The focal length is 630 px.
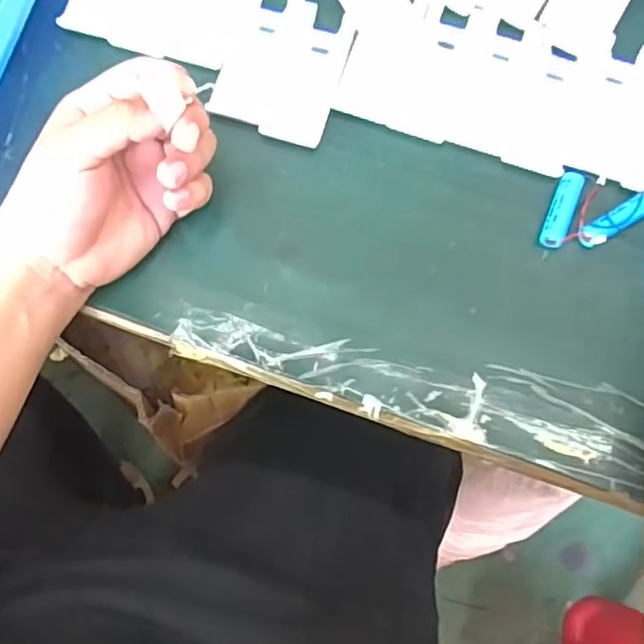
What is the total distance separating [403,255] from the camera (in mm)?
407

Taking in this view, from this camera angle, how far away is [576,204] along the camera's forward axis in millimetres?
405

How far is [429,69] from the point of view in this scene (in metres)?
0.44

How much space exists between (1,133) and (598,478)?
42.7 centimetres

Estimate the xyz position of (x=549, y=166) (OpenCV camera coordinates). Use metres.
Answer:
(0.146, -0.100, 0.421)

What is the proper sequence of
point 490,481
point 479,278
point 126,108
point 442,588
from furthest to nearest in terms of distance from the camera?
point 442,588, point 490,481, point 479,278, point 126,108

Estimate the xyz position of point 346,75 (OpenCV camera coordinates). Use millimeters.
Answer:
(16, -167, 436)

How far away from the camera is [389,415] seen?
37.6cm

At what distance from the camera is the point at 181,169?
33.7 centimetres

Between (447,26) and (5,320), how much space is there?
34.6 cm

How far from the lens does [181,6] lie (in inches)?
17.60

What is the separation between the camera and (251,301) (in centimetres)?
39.3

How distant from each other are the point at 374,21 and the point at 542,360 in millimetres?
254

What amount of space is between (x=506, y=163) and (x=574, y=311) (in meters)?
0.11

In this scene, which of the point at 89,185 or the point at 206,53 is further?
the point at 206,53

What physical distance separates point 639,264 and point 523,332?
8.8cm

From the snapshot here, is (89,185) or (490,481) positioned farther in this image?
(490,481)

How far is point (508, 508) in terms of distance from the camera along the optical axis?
701 mm

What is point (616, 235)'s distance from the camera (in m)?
0.41

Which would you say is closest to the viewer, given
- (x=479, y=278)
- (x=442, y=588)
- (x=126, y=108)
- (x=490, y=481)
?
(x=126, y=108)

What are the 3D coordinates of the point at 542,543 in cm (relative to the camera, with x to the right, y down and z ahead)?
(37.5, 37.9, 108.6)

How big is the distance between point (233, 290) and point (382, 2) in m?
0.23

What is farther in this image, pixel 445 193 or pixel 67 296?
pixel 445 193
